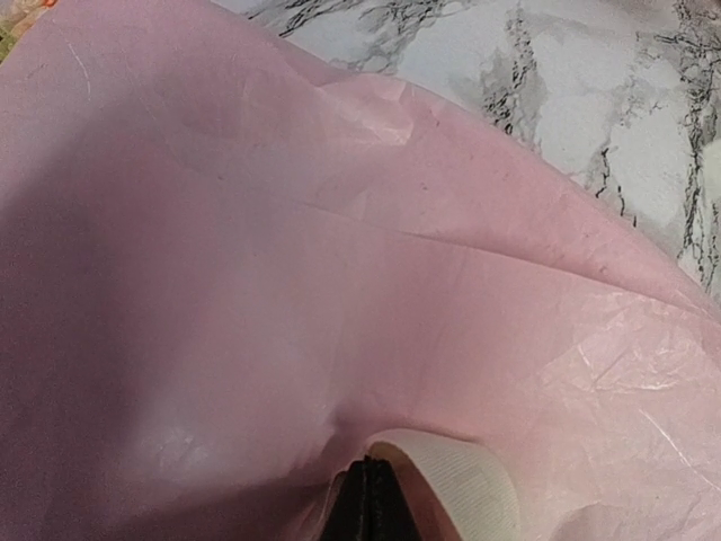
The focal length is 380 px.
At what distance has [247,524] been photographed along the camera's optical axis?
0.09 m

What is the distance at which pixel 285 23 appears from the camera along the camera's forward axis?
0.15 metres

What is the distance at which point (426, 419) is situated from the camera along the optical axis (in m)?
0.10

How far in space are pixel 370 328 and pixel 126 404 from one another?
0.07 metres

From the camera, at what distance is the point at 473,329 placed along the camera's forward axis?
10.4cm

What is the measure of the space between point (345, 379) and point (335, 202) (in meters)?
0.05

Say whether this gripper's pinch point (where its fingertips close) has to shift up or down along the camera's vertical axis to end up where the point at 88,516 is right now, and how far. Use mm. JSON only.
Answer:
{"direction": "down", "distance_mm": 21}

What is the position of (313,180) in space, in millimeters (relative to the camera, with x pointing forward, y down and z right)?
(114, -30, -17)

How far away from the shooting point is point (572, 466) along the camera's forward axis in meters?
0.09

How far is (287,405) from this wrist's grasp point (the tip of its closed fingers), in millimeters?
30

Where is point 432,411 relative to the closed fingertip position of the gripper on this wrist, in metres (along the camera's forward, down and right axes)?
(0.004, -0.017, 0.016)

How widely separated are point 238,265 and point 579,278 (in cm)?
10.4

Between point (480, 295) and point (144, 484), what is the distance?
112mm

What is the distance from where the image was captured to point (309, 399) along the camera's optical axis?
96 mm

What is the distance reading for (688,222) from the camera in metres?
0.12

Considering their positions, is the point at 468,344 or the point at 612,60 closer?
the point at 468,344

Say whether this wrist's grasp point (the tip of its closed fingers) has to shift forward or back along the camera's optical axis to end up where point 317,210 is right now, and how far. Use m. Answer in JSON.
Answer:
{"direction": "forward", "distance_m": 0.018}

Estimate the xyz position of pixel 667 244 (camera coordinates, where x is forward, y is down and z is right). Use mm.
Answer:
(117, -13, 118)

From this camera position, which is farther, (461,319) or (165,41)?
(165,41)

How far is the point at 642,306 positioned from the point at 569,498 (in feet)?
0.22

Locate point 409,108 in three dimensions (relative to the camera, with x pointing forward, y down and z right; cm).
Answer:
(12.8, -6.1, 1.5)

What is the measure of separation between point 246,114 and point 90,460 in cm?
12.4

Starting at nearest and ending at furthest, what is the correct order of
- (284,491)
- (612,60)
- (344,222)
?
(284,491), (344,222), (612,60)

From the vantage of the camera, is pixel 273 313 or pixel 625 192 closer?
pixel 273 313

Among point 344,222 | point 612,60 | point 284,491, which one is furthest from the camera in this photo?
point 612,60

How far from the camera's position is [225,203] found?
10.9cm

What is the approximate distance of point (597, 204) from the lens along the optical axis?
12.2 cm
